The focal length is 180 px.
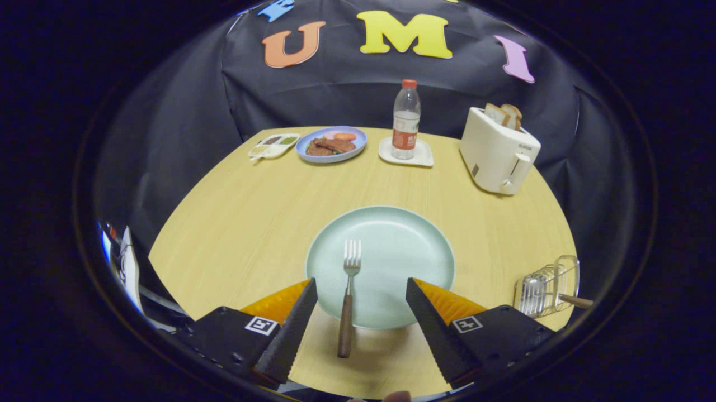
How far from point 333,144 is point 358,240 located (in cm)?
32.5

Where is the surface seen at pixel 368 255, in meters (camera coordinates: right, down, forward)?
(0.007, 0.084, 0.252)

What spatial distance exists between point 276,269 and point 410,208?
0.260 meters

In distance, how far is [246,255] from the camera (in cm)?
24.7

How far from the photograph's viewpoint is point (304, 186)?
37.9 centimetres

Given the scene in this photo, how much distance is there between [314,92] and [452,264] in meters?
0.813

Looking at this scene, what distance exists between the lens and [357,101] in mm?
607

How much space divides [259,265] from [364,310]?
0.178 meters

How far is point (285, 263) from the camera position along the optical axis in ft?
0.799

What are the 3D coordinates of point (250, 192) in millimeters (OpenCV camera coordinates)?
(-265, -34, 366)

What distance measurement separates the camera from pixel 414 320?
0.552 ft

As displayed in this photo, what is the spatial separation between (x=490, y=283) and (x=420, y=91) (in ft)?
2.310

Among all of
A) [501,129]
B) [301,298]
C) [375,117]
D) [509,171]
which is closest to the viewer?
[301,298]

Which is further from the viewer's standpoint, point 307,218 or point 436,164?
point 436,164

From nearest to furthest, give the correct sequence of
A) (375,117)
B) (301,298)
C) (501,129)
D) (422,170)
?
1. (301,298)
2. (501,129)
3. (422,170)
4. (375,117)

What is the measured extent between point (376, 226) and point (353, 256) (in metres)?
0.069

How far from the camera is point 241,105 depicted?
0.640 m

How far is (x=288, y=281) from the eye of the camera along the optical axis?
0.731 ft

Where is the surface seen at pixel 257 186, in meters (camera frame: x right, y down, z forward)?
(-0.257, -0.052, 0.384)

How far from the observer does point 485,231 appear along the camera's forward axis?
0.275 meters

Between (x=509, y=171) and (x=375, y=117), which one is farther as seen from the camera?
(x=375, y=117)

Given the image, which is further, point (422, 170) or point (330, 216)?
point (422, 170)

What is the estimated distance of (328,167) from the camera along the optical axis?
1.421ft
